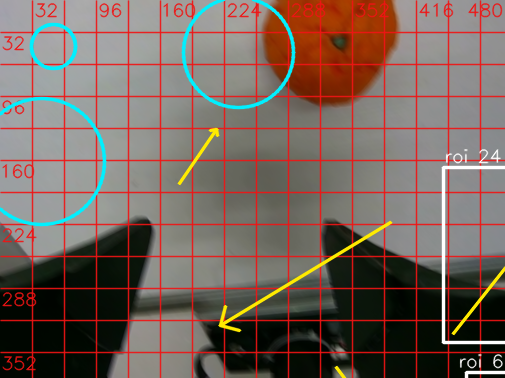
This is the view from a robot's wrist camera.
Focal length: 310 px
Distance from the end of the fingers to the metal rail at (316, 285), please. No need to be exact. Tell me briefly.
Approximately 19 centimeters.
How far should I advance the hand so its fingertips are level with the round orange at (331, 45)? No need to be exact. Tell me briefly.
Around 5 centimeters forward.
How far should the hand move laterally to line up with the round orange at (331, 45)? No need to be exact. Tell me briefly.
Looks like 4 centimeters right.
